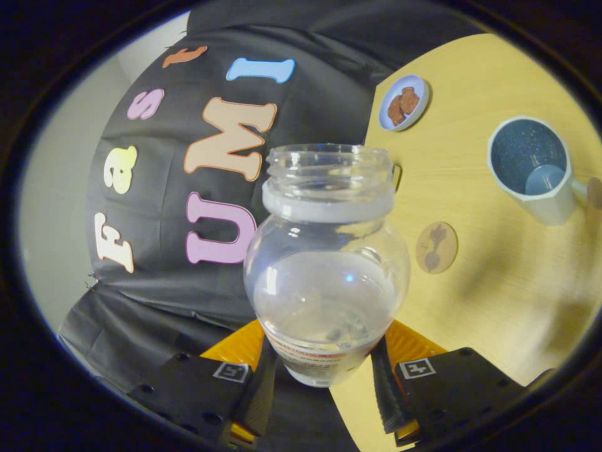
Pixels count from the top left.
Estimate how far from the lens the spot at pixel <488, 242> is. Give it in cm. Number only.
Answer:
18.7
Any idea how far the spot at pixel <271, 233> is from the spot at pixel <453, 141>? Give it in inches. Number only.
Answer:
15.4
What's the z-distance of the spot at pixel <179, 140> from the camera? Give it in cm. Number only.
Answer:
66.6
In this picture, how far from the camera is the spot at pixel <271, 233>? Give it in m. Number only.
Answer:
0.076
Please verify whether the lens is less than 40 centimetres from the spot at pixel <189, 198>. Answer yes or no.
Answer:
No
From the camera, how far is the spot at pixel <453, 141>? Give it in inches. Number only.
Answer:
10.7
